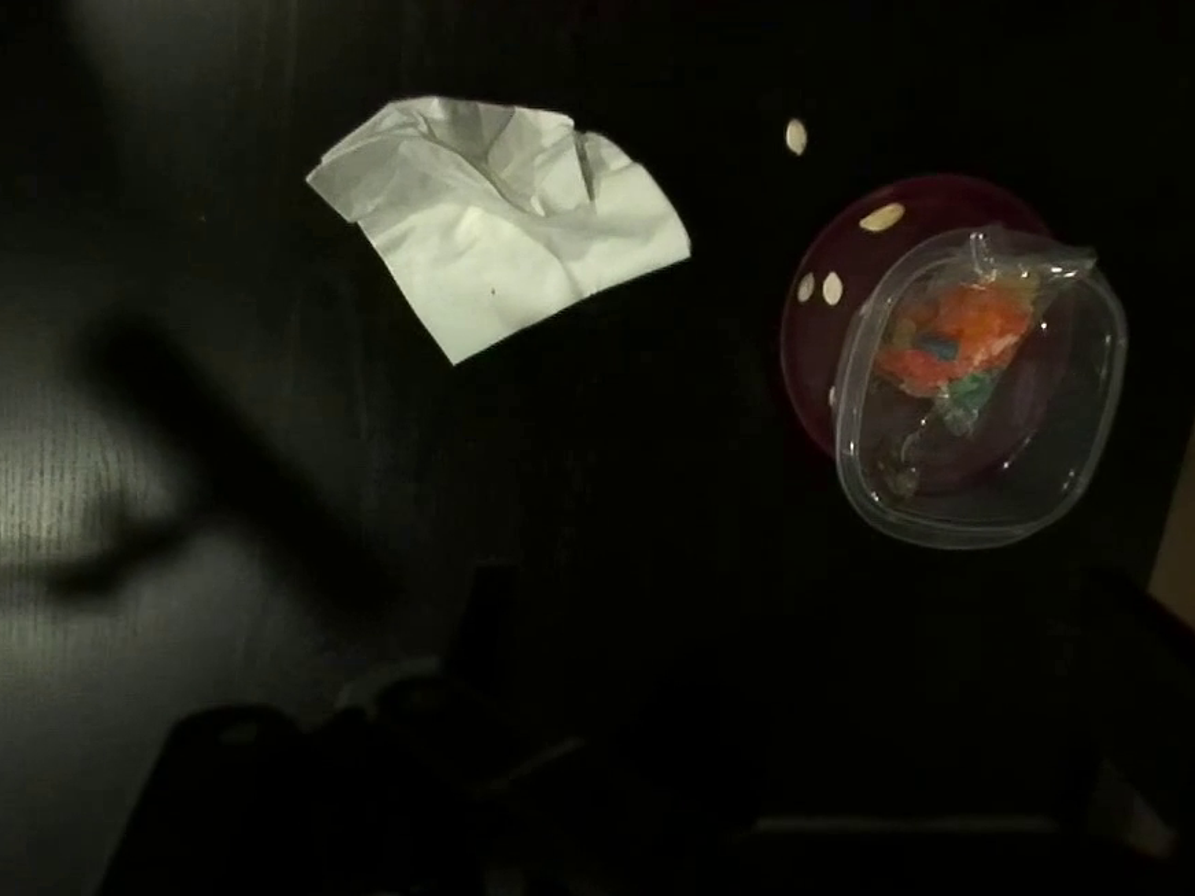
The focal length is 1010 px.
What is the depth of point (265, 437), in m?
0.590
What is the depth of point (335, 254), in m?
0.568
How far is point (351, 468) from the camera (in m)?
0.602
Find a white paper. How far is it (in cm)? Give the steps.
Position in the image: (509, 210)
Opposite edges: (415, 99), (576, 300)
Size in pixels = √((576 - 415)² + (300 - 99)²) = 258 px
True size ≈ 14.0 cm
Distance from the camera = focal length × true size / size in pixels = 1010 × 14.0 / 258 = 54.8 cm
